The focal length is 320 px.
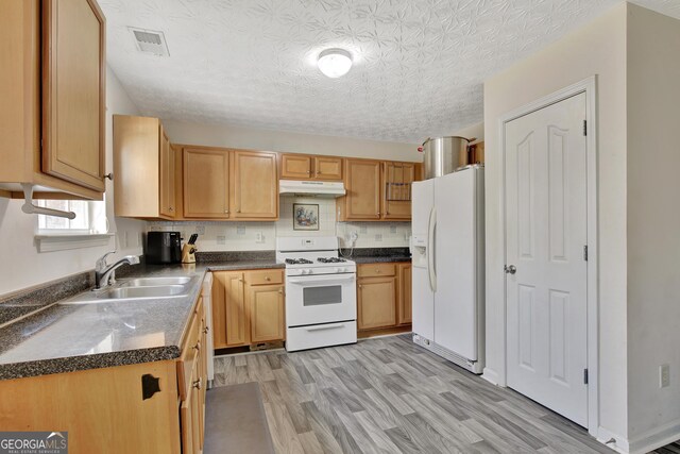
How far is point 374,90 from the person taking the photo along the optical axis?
276 cm

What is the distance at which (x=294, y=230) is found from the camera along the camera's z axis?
3.94 meters

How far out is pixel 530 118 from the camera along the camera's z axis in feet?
7.34

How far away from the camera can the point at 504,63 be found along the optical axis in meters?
2.33

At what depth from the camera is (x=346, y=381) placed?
2.64 meters

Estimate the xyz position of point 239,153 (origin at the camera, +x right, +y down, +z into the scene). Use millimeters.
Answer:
(-1078, -787, 3482)

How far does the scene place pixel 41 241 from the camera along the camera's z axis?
1.48 metres

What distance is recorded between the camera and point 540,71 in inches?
85.8

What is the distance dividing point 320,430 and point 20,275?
1723 millimetres

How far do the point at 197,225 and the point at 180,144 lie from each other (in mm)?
892

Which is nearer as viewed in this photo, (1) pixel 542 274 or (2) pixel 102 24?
(2) pixel 102 24

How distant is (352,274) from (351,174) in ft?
3.97

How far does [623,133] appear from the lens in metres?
1.73

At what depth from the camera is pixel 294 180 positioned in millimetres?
3656

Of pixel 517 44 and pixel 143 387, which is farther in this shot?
pixel 517 44

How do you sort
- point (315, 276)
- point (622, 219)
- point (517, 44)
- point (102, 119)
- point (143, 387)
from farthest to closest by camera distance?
point (315, 276)
point (517, 44)
point (622, 219)
point (102, 119)
point (143, 387)

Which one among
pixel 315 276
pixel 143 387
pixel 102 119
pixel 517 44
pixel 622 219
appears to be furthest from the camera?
pixel 315 276

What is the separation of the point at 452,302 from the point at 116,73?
3.27m

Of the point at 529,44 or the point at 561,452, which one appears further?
the point at 529,44

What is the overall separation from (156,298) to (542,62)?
108 inches

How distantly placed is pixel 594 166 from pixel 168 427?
2.35 metres

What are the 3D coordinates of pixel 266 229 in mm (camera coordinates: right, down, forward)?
(-875, 25, 3846)

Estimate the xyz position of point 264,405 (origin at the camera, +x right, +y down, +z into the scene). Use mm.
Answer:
(-532, 1250, 2271)
